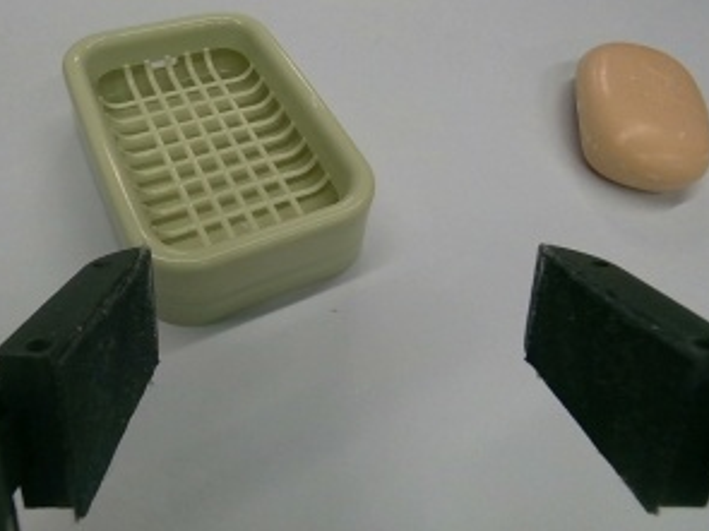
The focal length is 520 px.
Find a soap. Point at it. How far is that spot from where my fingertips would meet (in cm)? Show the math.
Where the fingertips would meet: pixel (333, 282), depth ≈ 11.4 cm
Soap: pixel (640, 104), depth ≈ 22.7 cm
Ahead = object depth − fingertip depth = 22.7 − 11.4 = 11.3 cm
Right of the fingertips ≈ 14.5 cm
Down from the fingertips ≈ -7.1 cm
Straight-line distance = √(ahead² + right² + down²) = √(11.3² + 14.5² + (-7.1)²) = 19.7 cm
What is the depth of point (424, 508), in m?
0.148
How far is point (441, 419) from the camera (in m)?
0.164
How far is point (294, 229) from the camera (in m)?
0.163
